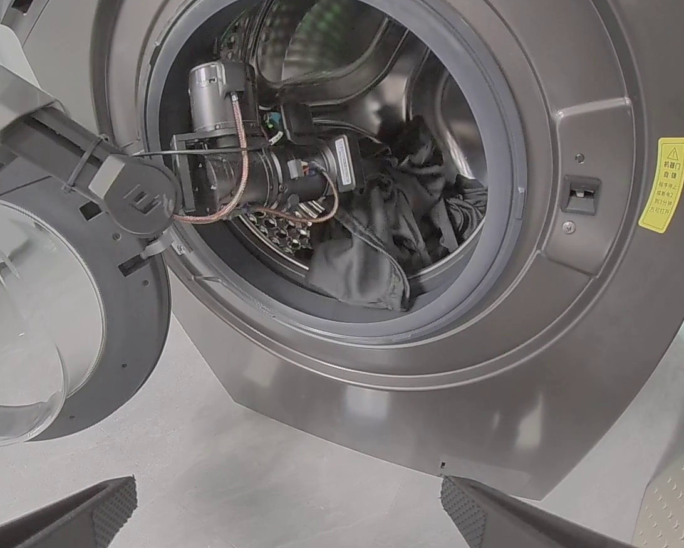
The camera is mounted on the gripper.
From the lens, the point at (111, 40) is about 20.6 centimetres away.
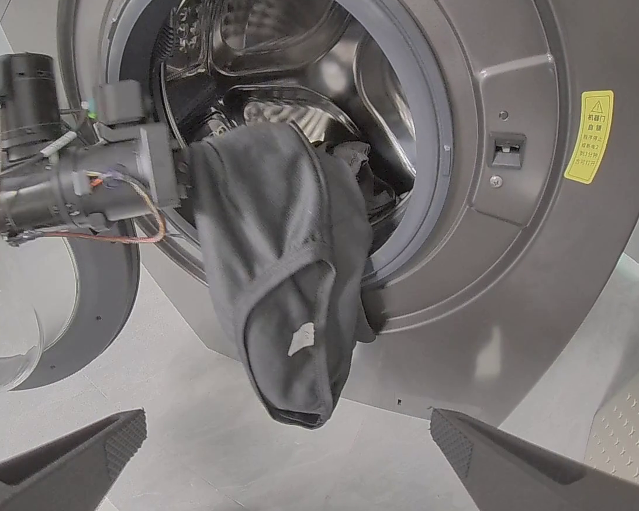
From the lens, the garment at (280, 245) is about 22.1 centimetres away.
